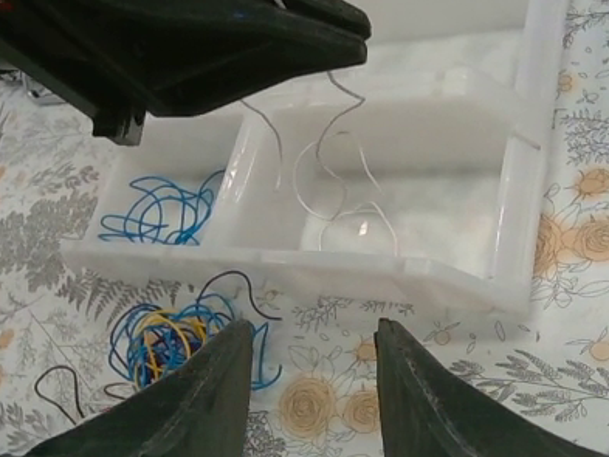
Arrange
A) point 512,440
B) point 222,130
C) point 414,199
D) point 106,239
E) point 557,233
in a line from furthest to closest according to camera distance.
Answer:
1. point 106,239
2. point 222,130
3. point 414,199
4. point 557,233
5. point 512,440

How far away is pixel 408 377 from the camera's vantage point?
10.3 centimetres

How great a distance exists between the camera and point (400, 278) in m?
0.314

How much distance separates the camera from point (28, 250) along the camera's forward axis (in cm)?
59.9

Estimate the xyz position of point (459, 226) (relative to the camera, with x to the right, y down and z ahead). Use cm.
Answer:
(10.1, -0.1, 39.5)

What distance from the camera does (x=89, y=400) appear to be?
47.4cm

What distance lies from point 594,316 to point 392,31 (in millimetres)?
269

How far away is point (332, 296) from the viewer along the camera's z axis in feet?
1.334

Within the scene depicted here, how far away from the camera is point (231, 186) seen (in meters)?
0.395

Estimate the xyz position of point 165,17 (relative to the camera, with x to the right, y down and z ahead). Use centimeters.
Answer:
(-4.2, -6.4, 18.8)

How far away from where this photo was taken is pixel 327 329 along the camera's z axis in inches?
16.01

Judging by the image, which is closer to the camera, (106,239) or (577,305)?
(577,305)

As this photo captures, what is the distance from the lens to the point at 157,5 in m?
0.186

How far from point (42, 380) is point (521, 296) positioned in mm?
394

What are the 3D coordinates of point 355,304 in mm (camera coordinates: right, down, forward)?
(35, 51, 407)

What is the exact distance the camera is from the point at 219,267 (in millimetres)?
384

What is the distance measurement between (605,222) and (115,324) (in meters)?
0.371

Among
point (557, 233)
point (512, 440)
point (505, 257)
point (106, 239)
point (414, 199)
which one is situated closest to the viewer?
point (512, 440)

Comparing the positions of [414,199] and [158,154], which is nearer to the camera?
[414,199]

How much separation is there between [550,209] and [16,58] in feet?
0.999

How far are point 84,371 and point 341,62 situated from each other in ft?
1.220

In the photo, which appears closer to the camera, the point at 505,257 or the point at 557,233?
the point at 505,257
